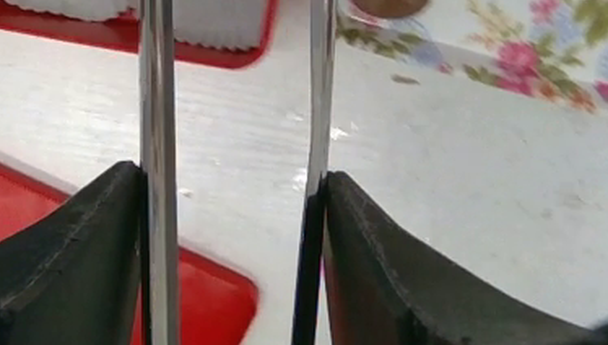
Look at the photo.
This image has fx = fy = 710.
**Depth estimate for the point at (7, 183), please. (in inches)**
14.2

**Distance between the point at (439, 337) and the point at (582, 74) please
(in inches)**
11.9

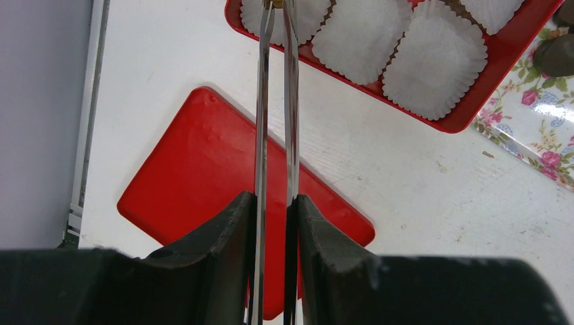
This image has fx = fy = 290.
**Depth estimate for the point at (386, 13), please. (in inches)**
9.6

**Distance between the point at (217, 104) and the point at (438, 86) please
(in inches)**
8.2

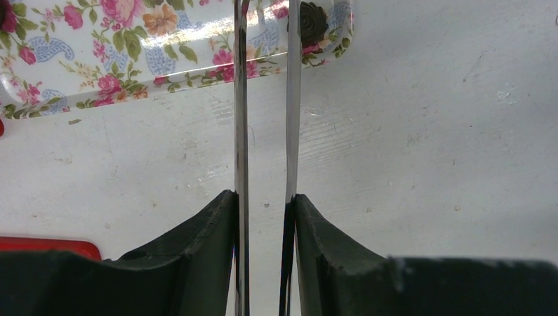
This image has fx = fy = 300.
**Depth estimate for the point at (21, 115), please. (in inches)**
9.6

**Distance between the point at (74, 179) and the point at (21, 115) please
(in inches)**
2.8

